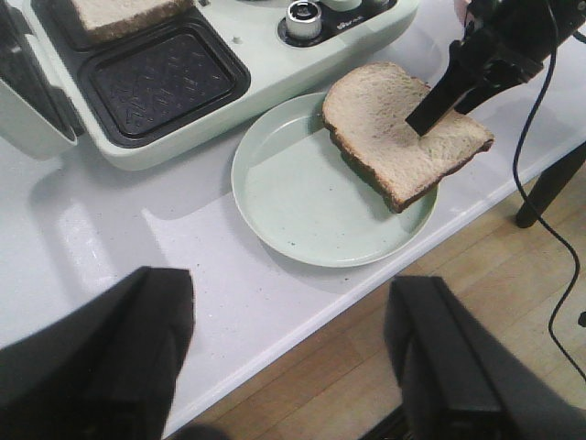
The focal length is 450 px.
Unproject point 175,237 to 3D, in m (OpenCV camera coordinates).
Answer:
(-0.105, 0.034, 0.399)

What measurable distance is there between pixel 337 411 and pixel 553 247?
28.15 inches

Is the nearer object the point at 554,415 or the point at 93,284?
the point at 554,415

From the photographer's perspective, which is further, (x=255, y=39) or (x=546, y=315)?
(x=546, y=315)

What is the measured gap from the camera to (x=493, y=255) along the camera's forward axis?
1206mm

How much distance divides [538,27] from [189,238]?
12.21 inches

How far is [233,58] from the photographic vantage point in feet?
1.37

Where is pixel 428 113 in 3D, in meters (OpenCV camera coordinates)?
(0.111, -0.071, 0.371)

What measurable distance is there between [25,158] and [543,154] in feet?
1.65

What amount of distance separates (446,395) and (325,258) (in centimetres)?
30.6

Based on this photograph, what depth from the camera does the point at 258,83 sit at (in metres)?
0.41

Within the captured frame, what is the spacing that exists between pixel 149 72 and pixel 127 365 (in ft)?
1.26

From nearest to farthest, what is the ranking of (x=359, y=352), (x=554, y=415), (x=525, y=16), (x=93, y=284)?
(x=554, y=415) → (x=525, y=16) → (x=93, y=284) → (x=359, y=352)

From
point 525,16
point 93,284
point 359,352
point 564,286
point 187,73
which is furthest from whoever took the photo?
point 564,286

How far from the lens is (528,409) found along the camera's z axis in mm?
69

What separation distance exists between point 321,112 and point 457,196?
0.15 metres

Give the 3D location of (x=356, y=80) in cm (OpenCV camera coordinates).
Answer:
(6.0, -11.4, 43.0)

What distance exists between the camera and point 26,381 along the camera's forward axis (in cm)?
6.7

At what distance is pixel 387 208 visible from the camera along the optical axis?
402 millimetres

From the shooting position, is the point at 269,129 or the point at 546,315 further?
the point at 546,315

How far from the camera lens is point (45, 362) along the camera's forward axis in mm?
71

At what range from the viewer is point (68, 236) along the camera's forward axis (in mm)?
403

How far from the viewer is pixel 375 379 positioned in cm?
105.1
